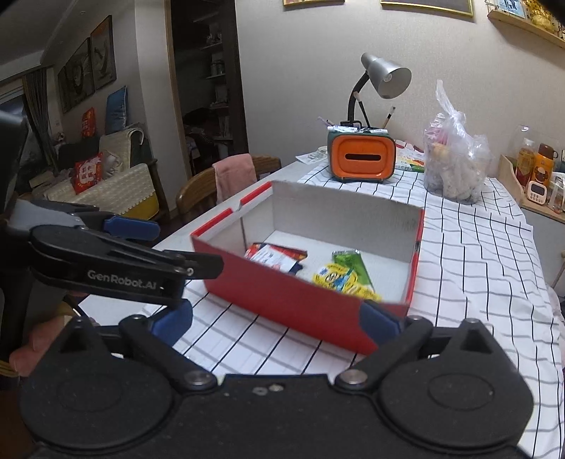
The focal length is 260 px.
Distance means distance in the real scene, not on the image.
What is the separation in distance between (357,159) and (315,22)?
2.497ft

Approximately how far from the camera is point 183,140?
2150mm

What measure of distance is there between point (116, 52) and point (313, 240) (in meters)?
2.45

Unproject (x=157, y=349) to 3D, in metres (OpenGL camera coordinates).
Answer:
(-0.035, -0.031, -0.066)

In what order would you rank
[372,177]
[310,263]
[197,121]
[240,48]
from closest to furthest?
[310,263]
[372,177]
[240,48]
[197,121]

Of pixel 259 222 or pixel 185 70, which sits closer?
pixel 259 222

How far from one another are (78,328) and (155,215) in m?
2.16

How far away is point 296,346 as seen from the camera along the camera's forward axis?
312 millimetres

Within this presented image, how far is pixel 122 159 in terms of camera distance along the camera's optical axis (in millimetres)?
1756

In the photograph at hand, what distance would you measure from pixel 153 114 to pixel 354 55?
1646 millimetres

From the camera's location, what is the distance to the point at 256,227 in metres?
0.48

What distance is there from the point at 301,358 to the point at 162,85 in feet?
7.47

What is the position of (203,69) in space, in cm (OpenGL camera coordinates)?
(-101.3, 234.5, -294.9)

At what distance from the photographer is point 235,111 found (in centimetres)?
269.0

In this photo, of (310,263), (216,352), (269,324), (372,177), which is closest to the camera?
(216,352)

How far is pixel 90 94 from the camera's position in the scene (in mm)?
2042

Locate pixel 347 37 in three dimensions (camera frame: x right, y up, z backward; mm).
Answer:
(295, 857, -840)

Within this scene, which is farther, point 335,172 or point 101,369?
point 335,172

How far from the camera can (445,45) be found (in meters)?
0.64

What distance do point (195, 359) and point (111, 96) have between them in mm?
2476

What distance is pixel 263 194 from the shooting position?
46.7 centimetres

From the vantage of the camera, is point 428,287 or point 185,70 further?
point 185,70

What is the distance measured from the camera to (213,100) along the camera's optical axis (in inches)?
128.80
